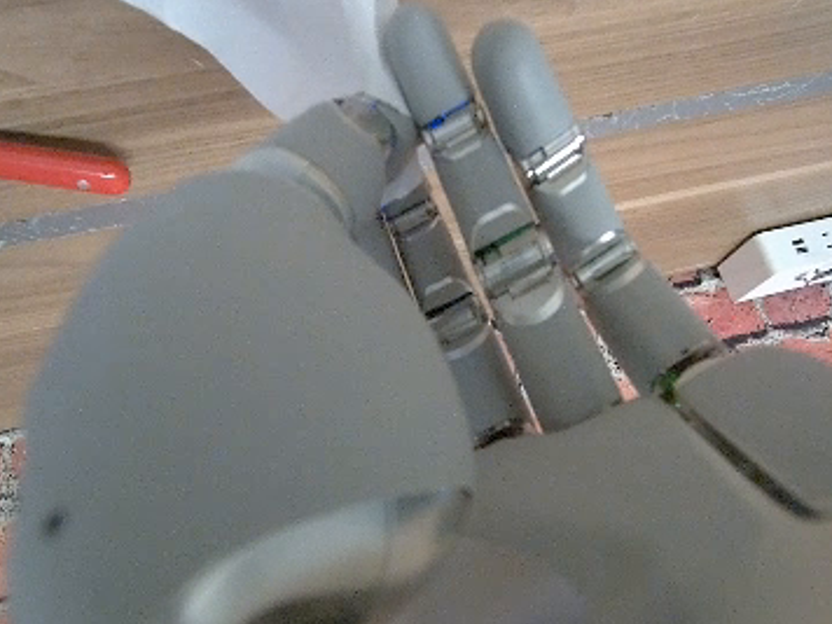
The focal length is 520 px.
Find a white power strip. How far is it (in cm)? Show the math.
Position in the image: (800, 255)
Edge pixels: (796, 226), (809, 282)
Size in the image = √((809 - 796)² + (282 - 226)²) = 57 px
Actual size ≈ 5.9 cm
Distance from the camera = focal length × actual size / size in the image = 520 × 5.9 / 57 = 53.8 cm
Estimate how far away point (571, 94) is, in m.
0.281
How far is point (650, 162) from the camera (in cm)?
36.5
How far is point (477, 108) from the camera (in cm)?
11.5
